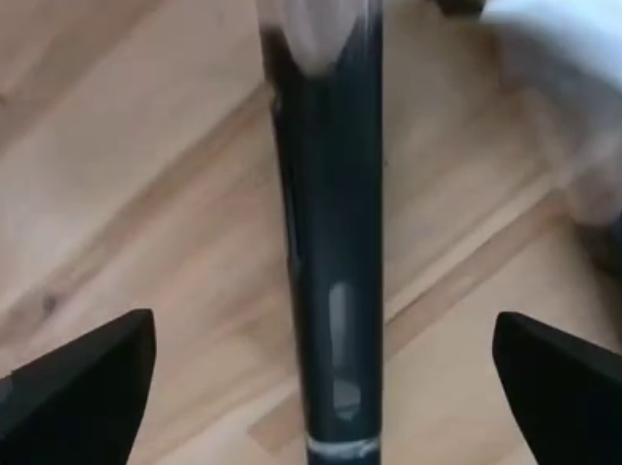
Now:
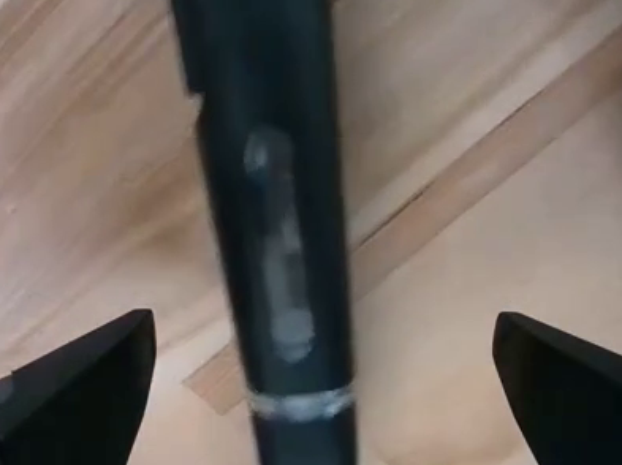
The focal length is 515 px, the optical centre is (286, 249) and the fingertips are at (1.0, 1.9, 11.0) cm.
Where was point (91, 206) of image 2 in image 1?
[195, 307]
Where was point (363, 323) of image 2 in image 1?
[388, 379]
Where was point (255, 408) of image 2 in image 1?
[312, 451]
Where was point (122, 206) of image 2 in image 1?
[217, 308]
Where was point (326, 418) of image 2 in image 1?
[366, 457]
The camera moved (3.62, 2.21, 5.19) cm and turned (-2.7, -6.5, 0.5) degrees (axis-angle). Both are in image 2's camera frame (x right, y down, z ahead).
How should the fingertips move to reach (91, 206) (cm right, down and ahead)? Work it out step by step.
In image 1: (195, 307)
Lens distortion: small
Corrected for the turn = (195, 307) rotated by (2.7, 6.5, -0.5) degrees = (255, 282)
Parallax in x = 255 - 91 = 164 px
Pixels from centre = 255 - 286 = -31 px
Depth = (focal length * move right - pixels from centre * move ahead) / parallax = (515 * 3.62 - (-31) * 5.19) / 164 = (1864.3 - (-160.89)) / 164 = 2025.19 / 164 = 12.3 cm
Right of the camera = (x - centre x) * depth / focal length = (91 - 286) * 12.3 / 515 = -4.7 cm
Down from the camera = (y - centre y) * depth / focal length = (206 - 249) * 12.3 / 515 = -1.0 cm
Offset = (right, down, depth) - fingertips = (-4.7, -1.0, 12.3) - (1.0, 1.9, 11.0) = (-5.7, -2.9, 1.3) cm
Between the fingers? no
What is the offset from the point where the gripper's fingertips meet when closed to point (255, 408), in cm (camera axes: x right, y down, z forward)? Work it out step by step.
In image 1: (312, 451)
Lens distortion: small
Corrected for the turn = (312, 451) rotated by (2.7, 6.5, -0.5) degrees = (372, 425)
Parallax in x = 372 - 255 = 117 px
Pixels from centre = 372 - 286 = 86 px
Depth = (focal length * move right - pixels from centre * move ahead) / parallax = (515 * 3.62 - 86 * 5.19) / 117 = (1864.3 - 446.34) / 117 = 1417.96 / 117 = 12.1 cm
Right of the camera = (x - centre x) * depth / focal length = (255 - 286) * 12.1 / 515 = -0.7 cm
Down from the camera = (y - centre y) * depth / focal length = (408 - 249) * 12.1 / 515 = 3.7 cm
Offset = (right, down, depth) - fingertips = (-0.7, 3.7, 12.1) - (1.0, 1.9, 11.0) = (-1.7, 1.8, 1.1) cm
Between the fingers? no
